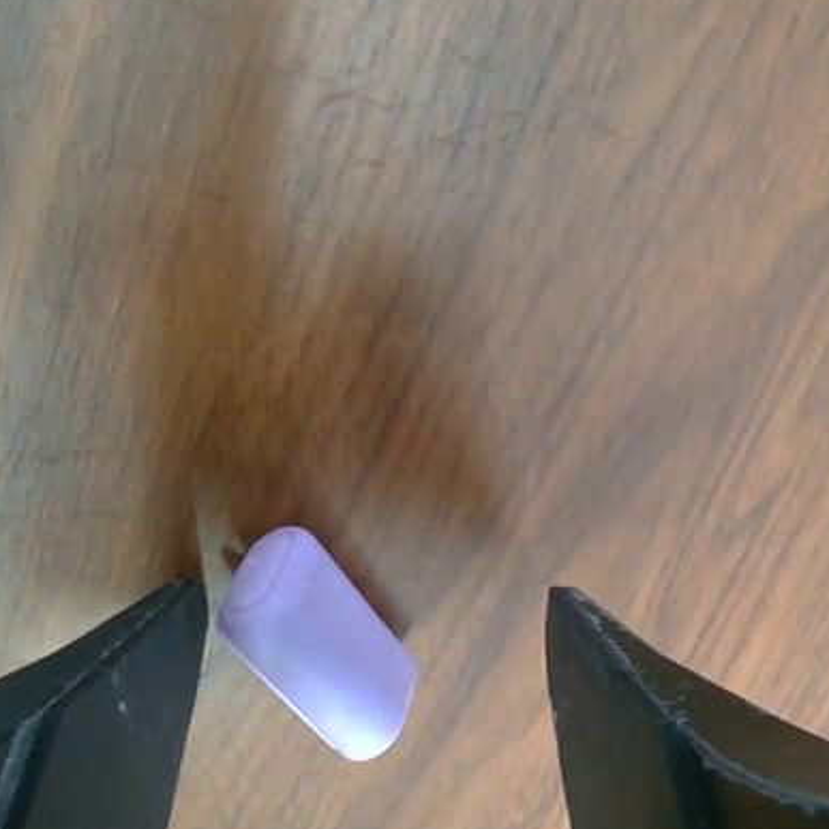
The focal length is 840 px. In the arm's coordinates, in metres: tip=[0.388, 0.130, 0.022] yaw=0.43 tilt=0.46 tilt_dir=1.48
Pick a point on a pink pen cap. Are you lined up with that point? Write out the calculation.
Pink pen cap: at (296, 618)
Going straight down, the gripper lands at: (370, 611)
Error right in the picture ≈ -0.013 m
Error up in the picture ≈ 0.005 m
Picture right, in the arm's axes = (cos(yaw), sin(yaw)) = (cos(0.43), sin(0.43)) = (0.909, 0.417)
Picture up, in the arm's axes = (-sin(yaw), cos(yaw)) = (-0.417, 0.909)
Move = error right * picture right + error up * picture up = -0.013 * (0.909, 0.417) + 0.005 * (-0.417, 0.909) = (-0.014, -0.001) m
Target = tip + move = (0.388, 0.130) + (-0.014, -0.001) = (0.374, 0.129) m
Distance to move = sqrt((-0.014)^2 + (-0.001)^2) = 0.014 m
Lined up (within 0.02 m)? 0.014 < 0.02, so yes
